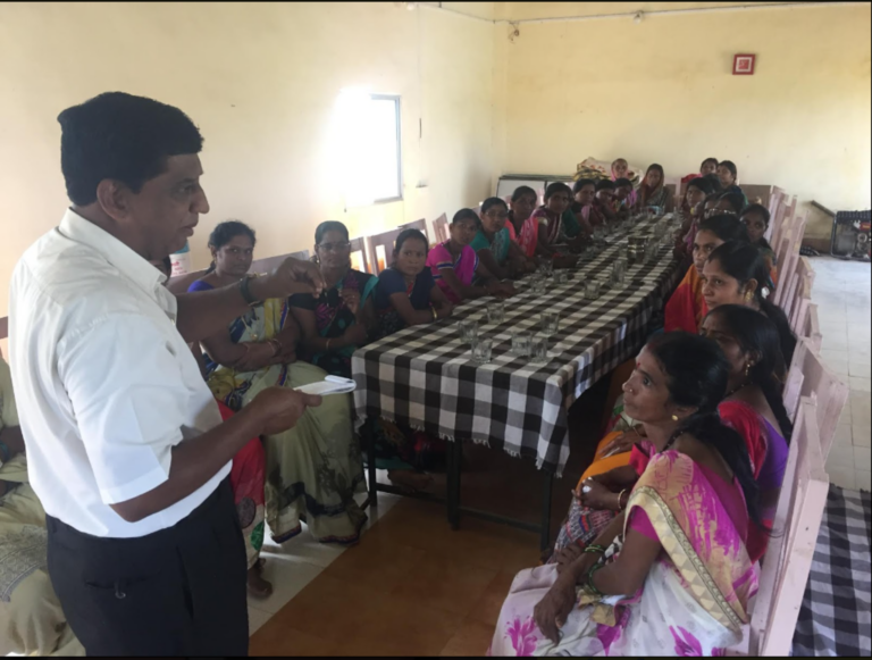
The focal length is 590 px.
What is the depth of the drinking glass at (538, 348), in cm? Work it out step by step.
Opposite edges: (540, 334), (538, 362)
True size: about 8.6 cm
Size in the image = sqrt((540 - 538)^2 + (362 - 334)^2) = 28 px
Distance = focal length * true size / size in the image = 590 * 8.6 / 28 = 181.2 cm
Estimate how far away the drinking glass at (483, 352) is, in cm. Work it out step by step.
Opposite edges: (481, 338), (481, 363)
True size: about 7.8 cm
Size in the image = 363 - 338 = 25 px
Distance = focal length * true size / size in the image = 590 * 7.8 / 25 = 184.1 cm
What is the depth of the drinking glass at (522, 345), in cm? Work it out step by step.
Opposite edges: (521, 330), (521, 355)
True size: about 8.0 cm
Size in the image = 355 - 330 = 25 px
Distance = focal length * true size / size in the image = 590 * 8.0 / 25 = 188.8 cm
